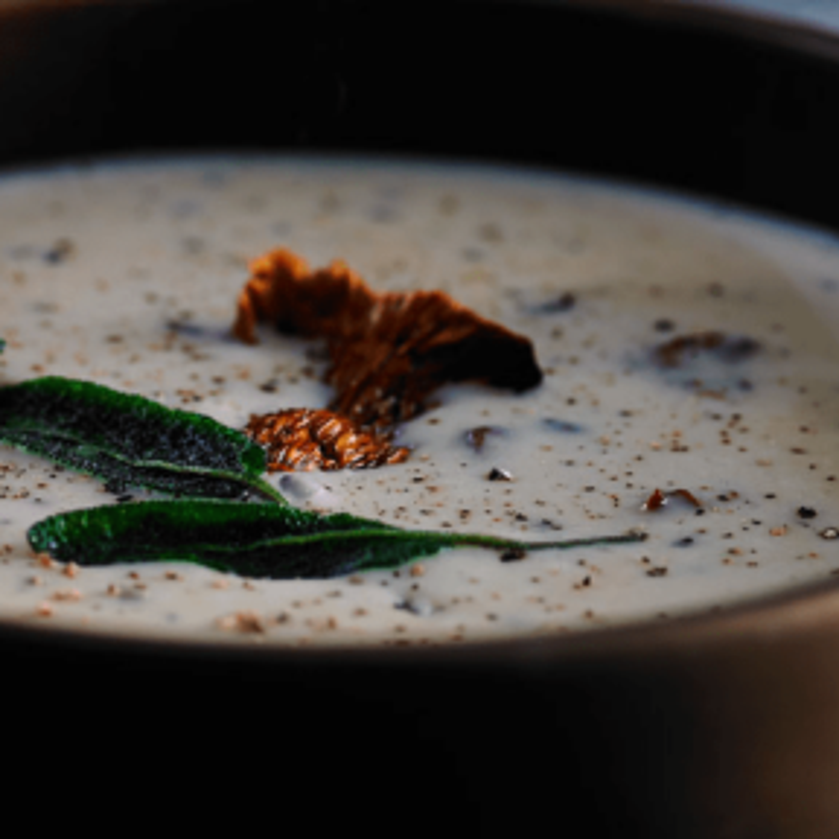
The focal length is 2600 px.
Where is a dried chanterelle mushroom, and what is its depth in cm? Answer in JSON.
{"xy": [383, 339], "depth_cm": 24.6}
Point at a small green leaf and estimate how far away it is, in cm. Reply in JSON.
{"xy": [251, 537], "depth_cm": 20.6}
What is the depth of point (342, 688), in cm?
16.8
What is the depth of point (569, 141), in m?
0.296
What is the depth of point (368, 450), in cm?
22.4
